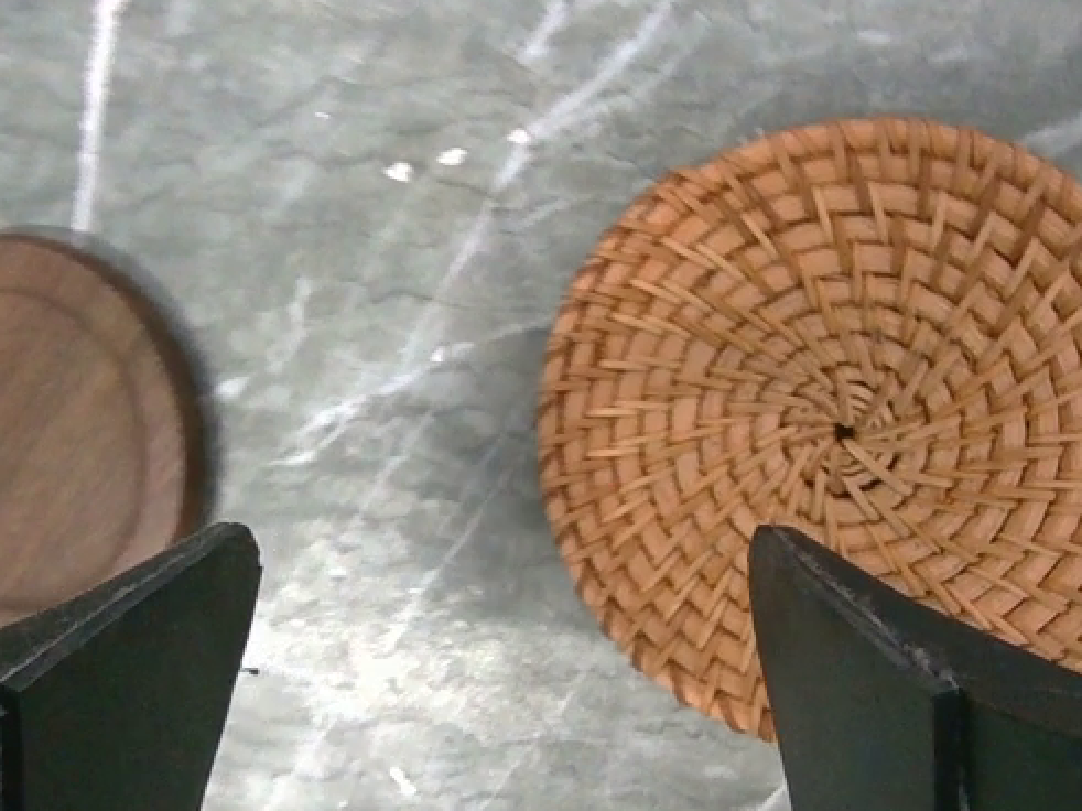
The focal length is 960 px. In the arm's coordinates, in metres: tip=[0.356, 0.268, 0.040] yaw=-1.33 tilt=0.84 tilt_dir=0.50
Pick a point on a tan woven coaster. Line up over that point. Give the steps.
Tan woven coaster: pixel (875, 408)
Spot straight below the gripper: (546, 519)
Error right in the image ≈ 0.057 m
Error up in the image ≈ 0.021 m
Image right, in the arm's axes = (cos(yaw), sin(yaw)) = (cos(-1.33), sin(-1.33)) = (0.238, -0.971)
Image up, in the arm's axes = (-sin(yaw), cos(yaw)) = (0.971, 0.238)
Move = error right × image right + error up × image up = 0.057 × (0.238, -0.971) + 0.021 × (0.971, 0.238) = (0.034, -0.050) m
Target = tip + move = (0.356, 0.268) + (0.034, -0.050) = (0.390, 0.218) m
Length of the move = √(0.034² + (-0.050)²) = 0.060 m
Lined up to begin with (within 0.02 m)? 0.060 ≥ 0.02, so no
